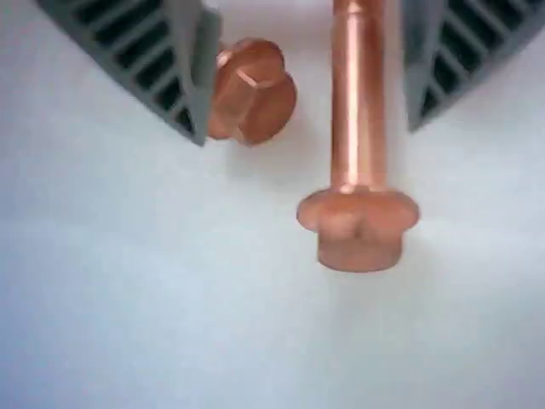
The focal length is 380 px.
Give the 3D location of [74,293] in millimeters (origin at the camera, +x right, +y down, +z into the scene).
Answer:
(-90, 42, 177)

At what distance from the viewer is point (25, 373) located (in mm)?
186

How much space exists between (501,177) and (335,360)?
11.5 cm

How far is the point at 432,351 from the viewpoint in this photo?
0.191m

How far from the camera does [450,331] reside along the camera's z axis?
0.620 ft

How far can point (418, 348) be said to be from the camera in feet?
0.624

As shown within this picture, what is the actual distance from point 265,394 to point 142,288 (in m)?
0.081

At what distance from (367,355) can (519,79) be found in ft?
0.465

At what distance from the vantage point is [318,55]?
6.11 inches

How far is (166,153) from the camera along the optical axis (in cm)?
16.0

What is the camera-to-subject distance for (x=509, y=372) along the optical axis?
197 millimetres

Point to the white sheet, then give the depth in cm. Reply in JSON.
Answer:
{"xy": [154, 306], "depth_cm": 18.0}

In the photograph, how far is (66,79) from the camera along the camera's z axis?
0.150 m

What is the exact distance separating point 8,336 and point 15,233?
0.173 feet

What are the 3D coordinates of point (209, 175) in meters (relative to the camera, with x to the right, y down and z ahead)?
(-0.027, -0.011, 0.164)
